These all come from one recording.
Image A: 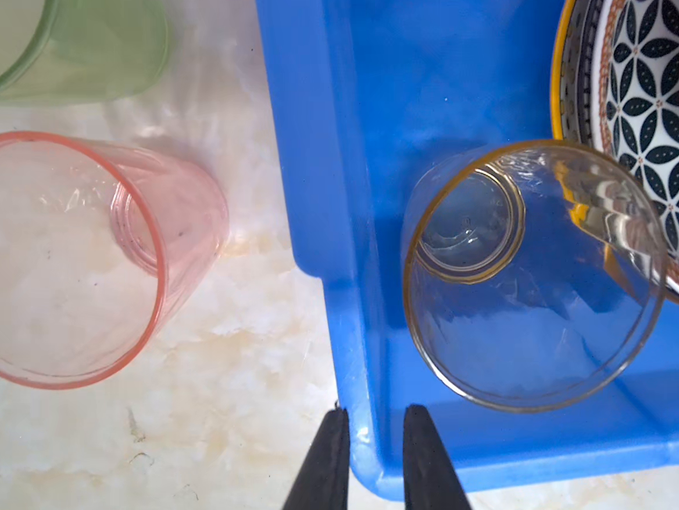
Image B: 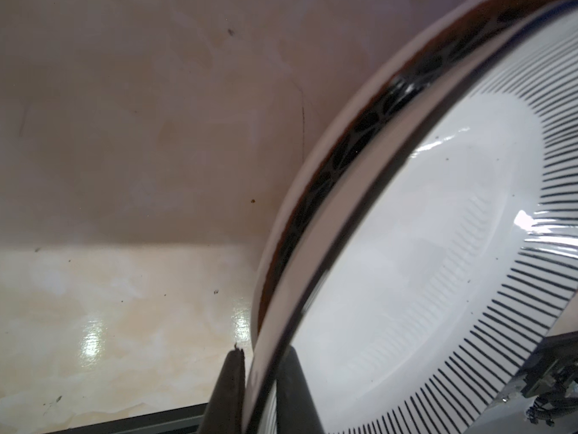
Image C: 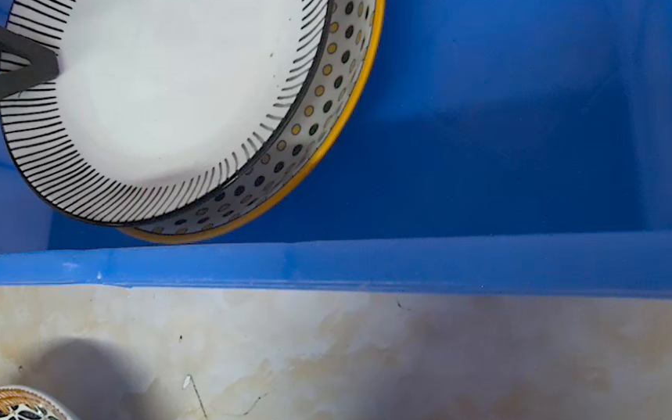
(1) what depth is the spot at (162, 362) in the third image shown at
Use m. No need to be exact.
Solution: 0.28 meters
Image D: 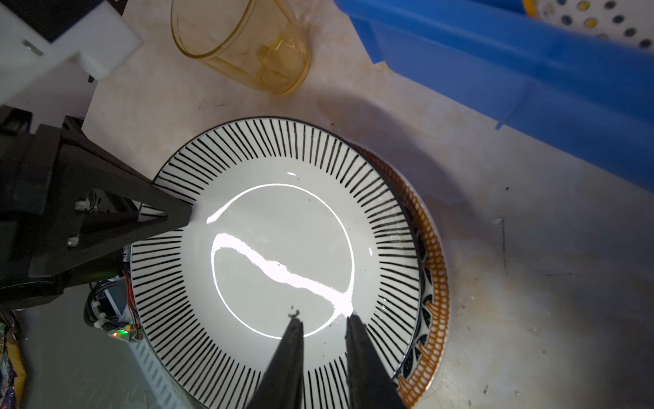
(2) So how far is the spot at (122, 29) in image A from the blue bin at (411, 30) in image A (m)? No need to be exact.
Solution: 0.13 meters
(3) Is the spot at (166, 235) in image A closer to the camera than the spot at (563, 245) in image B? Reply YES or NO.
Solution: YES
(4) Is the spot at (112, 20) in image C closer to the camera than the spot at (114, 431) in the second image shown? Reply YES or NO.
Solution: NO
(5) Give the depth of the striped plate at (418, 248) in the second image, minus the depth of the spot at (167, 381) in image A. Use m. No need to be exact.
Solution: -0.10 meters
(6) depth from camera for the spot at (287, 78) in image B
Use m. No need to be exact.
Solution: 0.10 meters
